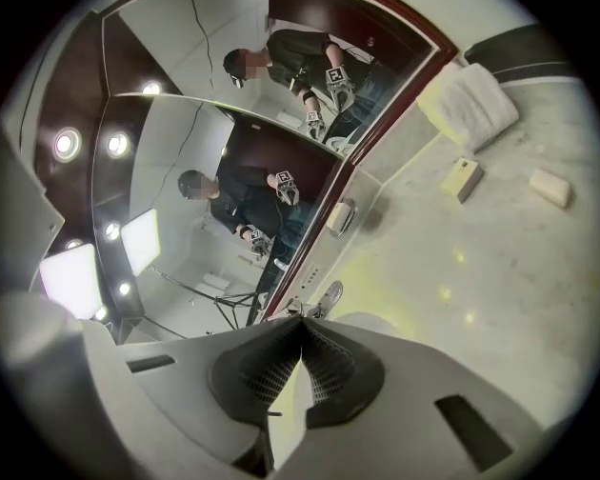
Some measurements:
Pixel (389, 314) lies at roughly 214 mm from the camera.
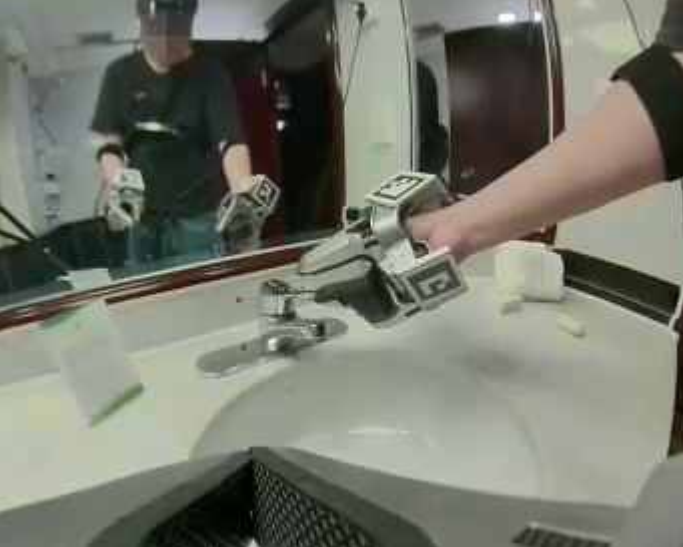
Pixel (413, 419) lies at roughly 450 mm from the camera.
